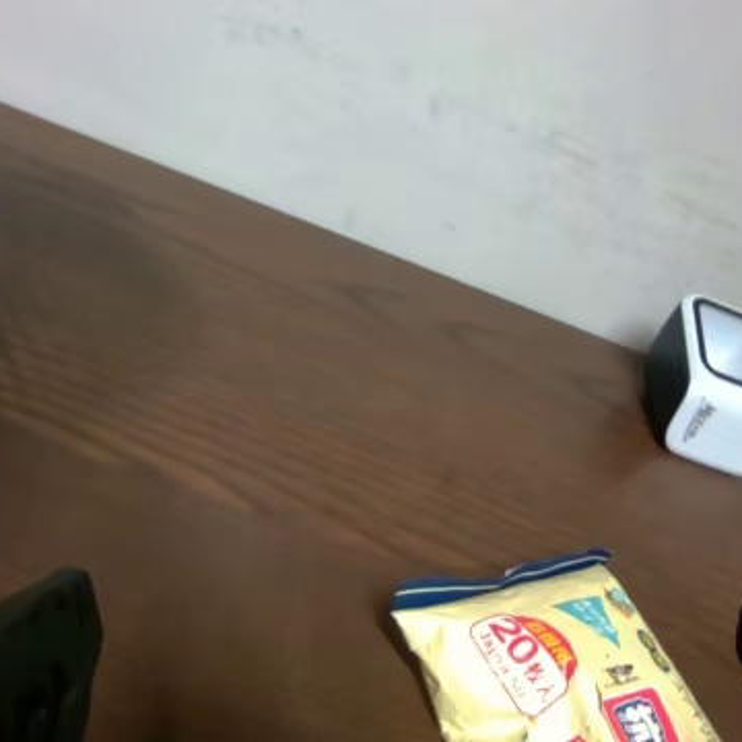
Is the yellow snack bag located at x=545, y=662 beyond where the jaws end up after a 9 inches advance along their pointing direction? no
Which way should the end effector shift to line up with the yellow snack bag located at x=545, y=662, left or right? right
